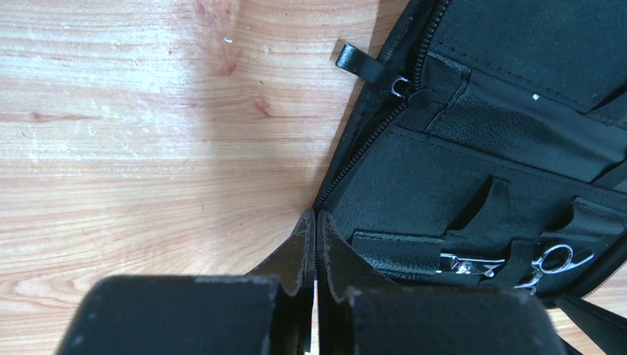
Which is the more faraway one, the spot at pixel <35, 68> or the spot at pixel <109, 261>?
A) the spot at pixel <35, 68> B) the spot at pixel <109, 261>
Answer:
B)
